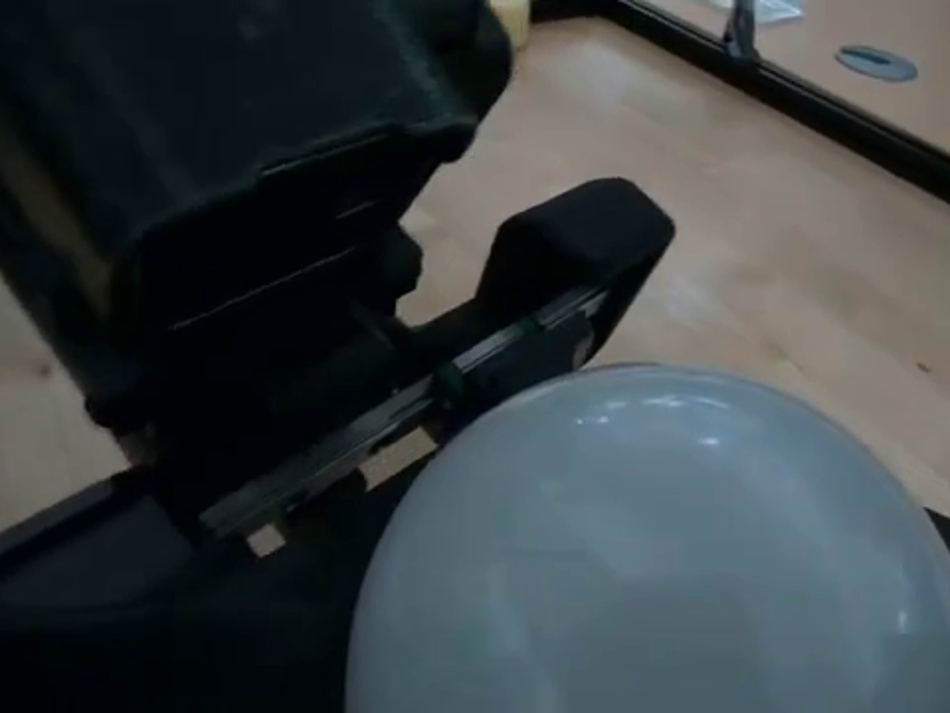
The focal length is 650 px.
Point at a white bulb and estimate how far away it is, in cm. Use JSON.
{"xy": [662, 553], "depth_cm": 6.4}
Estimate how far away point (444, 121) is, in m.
0.09
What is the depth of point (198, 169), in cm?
7.0
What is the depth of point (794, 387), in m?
0.26
